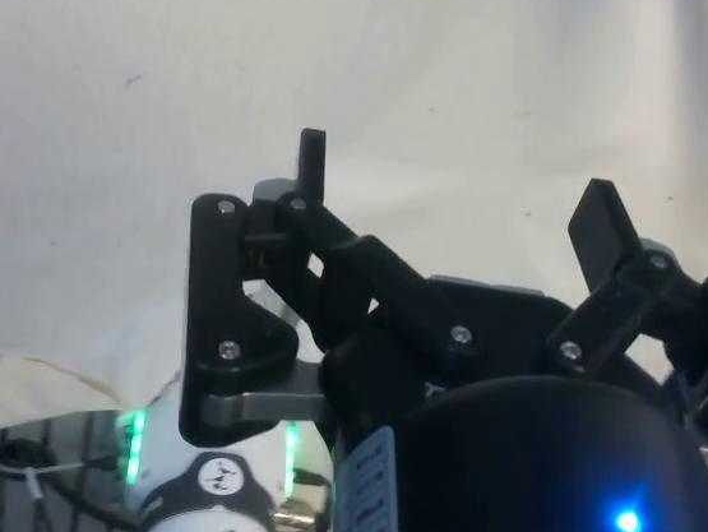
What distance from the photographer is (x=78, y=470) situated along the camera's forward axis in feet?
2.781

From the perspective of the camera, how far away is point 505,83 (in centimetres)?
60.0

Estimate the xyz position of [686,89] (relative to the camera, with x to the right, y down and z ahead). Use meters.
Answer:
(0.258, -0.136, 0.610)

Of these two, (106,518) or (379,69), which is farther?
(106,518)

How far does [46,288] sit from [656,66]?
53.7cm

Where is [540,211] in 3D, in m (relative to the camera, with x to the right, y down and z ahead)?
(0.162, -0.048, 0.679)

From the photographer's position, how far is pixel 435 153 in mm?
634

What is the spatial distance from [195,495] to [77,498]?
0.312 meters

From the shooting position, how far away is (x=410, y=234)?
68.2 cm

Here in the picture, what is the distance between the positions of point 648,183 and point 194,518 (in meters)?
0.471

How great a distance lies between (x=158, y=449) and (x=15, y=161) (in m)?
0.274

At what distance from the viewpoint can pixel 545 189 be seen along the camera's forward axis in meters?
0.665

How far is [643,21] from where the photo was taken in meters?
0.572

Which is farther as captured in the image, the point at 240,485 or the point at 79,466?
the point at 79,466

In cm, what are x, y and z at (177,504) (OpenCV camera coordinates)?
(-14.5, 19.6, 63.7)

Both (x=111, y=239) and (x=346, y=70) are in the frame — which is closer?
(x=346, y=70)

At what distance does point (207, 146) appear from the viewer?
24.14 inches

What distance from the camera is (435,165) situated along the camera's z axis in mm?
641

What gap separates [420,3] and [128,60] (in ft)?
0.702

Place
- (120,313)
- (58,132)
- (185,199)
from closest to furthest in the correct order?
(58,132)
(185,199)
(120,313)

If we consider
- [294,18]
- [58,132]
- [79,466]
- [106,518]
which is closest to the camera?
[294,18]

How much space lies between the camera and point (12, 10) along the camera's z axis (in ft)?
1.772

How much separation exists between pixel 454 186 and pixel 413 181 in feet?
0.118
